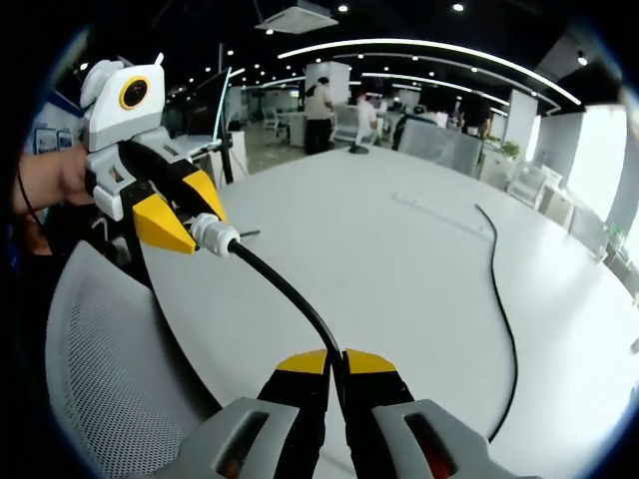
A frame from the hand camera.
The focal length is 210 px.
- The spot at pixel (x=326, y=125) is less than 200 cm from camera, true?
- Nope
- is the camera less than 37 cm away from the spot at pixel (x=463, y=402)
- Yep
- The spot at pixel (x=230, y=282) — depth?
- 29.7 cm
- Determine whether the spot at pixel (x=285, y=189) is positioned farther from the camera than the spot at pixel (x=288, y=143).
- Nope
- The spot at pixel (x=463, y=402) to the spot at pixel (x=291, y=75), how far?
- 636.0 cm
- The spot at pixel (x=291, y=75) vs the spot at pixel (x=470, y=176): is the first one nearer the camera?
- Nope
